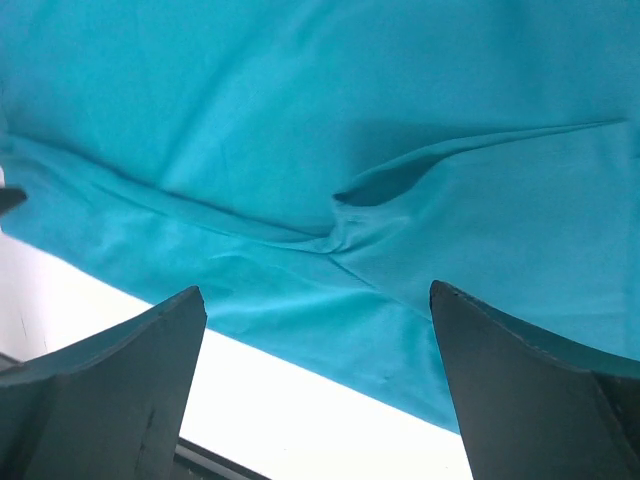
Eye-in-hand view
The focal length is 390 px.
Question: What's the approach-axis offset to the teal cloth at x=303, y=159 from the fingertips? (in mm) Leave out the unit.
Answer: 123

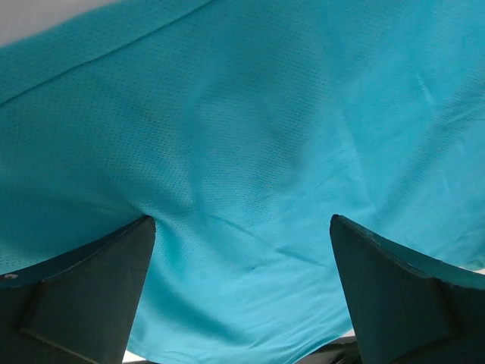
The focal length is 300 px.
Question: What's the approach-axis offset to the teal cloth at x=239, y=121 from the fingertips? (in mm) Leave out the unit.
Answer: 23

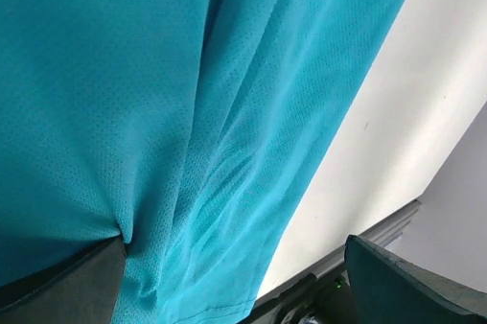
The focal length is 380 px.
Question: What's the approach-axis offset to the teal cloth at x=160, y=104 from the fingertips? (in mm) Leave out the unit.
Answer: 13

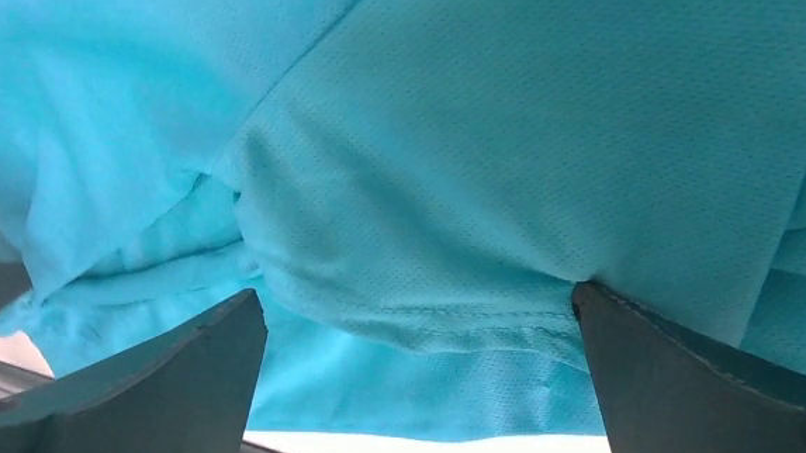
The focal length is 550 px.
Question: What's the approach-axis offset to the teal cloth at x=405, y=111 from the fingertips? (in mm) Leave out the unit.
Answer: 36

